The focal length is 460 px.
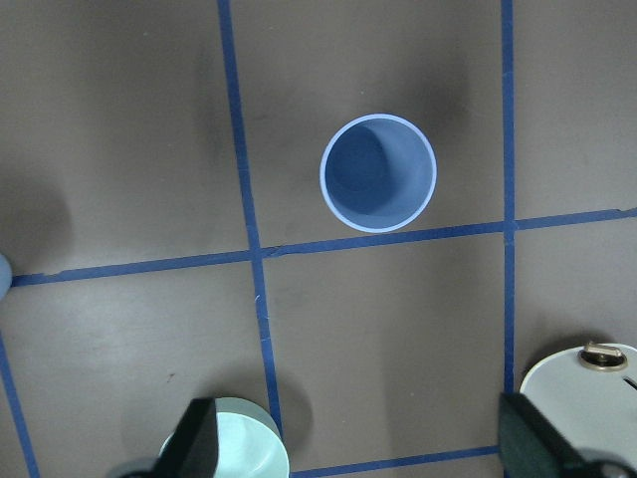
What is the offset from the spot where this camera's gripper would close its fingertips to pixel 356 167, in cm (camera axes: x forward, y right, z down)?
(25.0, 2.0, -12.1)

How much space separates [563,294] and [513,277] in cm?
5.6

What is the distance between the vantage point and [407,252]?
1.419 feet

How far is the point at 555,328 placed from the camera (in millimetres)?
458

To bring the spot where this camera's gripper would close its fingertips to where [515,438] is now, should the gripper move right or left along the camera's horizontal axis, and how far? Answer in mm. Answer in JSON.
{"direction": "right", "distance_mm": 44}

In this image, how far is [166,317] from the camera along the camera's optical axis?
0.43 meters

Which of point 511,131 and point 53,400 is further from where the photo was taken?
point 53,400

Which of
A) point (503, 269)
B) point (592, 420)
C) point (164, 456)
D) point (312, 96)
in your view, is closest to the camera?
point (164, 456)

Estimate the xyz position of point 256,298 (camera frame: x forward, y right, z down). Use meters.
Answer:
(0.433, -0.060, 0.055)

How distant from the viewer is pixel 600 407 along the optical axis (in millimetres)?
473

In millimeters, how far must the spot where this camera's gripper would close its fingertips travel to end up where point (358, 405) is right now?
324

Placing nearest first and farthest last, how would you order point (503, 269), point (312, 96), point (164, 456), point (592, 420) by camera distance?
point (164, 456), point (312, 96), point (503, 269), point (592, 420)

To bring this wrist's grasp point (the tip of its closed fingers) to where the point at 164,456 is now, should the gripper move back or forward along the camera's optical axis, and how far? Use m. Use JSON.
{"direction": "back", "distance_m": 0.048}

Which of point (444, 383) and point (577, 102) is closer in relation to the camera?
point (577, 102)

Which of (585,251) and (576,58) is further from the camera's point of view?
(585,251)

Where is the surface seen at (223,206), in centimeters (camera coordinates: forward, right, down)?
(41.3, -8.7, -2.9)

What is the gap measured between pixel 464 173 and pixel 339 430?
0.920 ft

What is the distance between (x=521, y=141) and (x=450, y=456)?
0.33m

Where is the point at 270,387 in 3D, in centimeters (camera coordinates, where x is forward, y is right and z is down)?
(45.4, -4.9, 14.6)

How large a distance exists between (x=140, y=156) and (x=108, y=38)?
0.320 ft

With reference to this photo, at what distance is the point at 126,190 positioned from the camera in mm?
405

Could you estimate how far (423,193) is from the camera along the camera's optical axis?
32.5 centimetres

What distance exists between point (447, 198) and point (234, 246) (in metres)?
0.20

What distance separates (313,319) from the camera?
44.1 centimetres

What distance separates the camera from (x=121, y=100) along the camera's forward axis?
0.39 metres

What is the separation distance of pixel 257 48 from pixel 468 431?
423 millimetres

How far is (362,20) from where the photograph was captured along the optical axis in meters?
0.39
